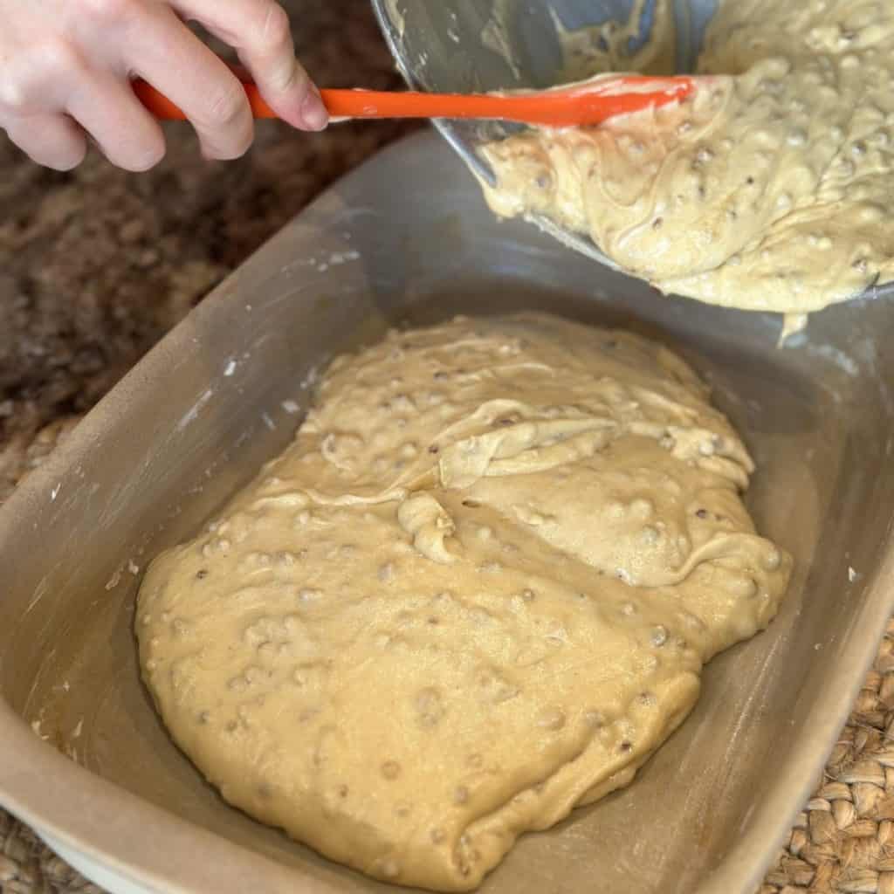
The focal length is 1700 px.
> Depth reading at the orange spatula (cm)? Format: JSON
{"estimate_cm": 67.4}
